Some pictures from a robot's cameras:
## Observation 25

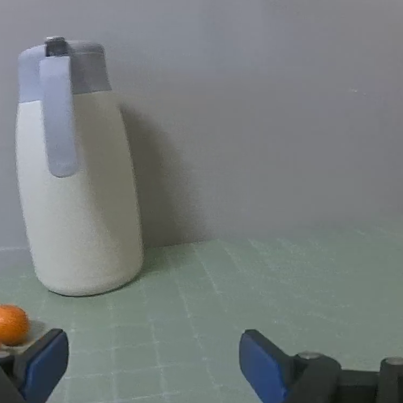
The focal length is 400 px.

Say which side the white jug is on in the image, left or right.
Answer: left
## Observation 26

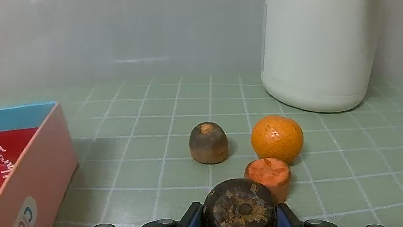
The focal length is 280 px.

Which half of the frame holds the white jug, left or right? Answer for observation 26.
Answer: right
